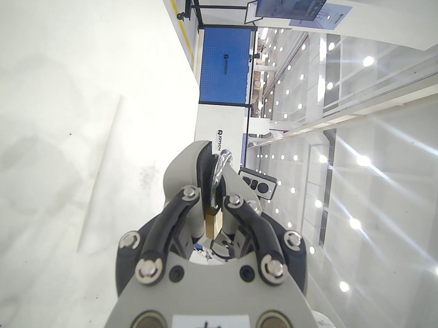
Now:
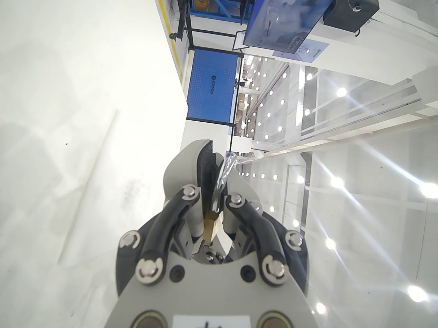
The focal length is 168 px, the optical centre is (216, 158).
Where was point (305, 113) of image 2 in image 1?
[327, 87]
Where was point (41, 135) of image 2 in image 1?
[42, 128]
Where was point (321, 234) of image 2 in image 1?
[344, 214]
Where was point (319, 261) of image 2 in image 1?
[343, 242]
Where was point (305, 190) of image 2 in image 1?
[328, 170]
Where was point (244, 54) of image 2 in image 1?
[257, 27]
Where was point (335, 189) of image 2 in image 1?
[362, 167]
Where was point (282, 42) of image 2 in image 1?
[299, 8]
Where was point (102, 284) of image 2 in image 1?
hidden
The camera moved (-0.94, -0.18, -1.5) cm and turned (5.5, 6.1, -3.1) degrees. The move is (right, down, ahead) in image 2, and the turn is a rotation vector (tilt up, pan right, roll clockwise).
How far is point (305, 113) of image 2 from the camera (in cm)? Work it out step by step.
In image 1: (327, 87)
Lens distortion: too large to triangulate
Estimated depth ≈ 487.3 cm
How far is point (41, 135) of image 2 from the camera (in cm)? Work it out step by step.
In image 1: (42, 128)
Lens distortion: too large to triangulate
Estimated depth ≈ 12.7 cm
